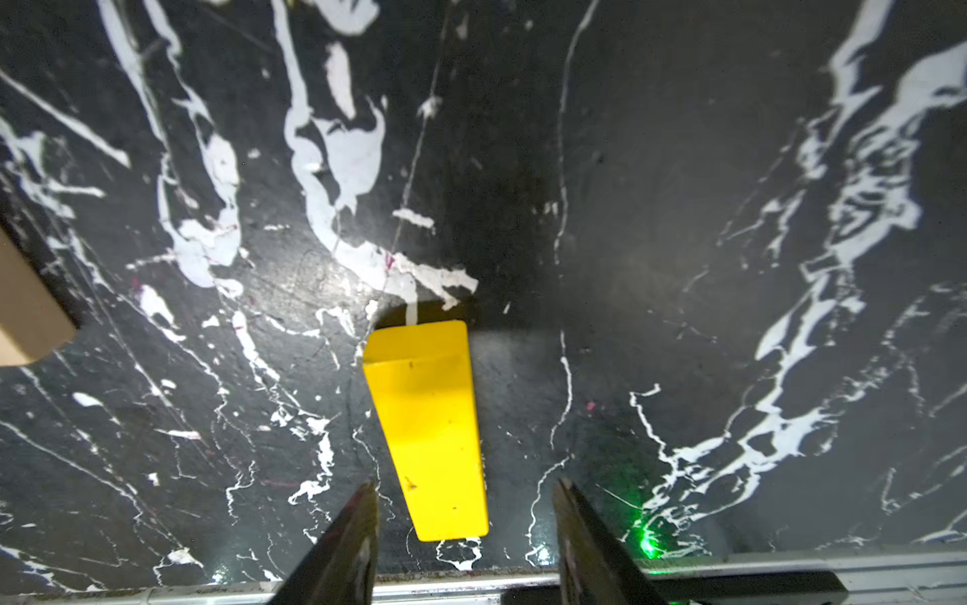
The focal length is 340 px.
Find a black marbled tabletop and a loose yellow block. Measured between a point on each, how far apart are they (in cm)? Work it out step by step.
Black marbled tabletop: pixel (680, 209), depth ~ 9.0 cm
Loose yellow block: pixel (427, 419), depth ~ 10.3 cm
Difference across the image ~ 8.9 cm
Depth difference = 10.3 - 9.0 = 1.3 cm
Distance = sqrt(difference across the image**2 + depth difference**2) = sqrt(8.9**2 + 1.3**2) = 9.0 cm
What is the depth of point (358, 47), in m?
0.071
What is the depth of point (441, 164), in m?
0.083
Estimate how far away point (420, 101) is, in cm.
7.6
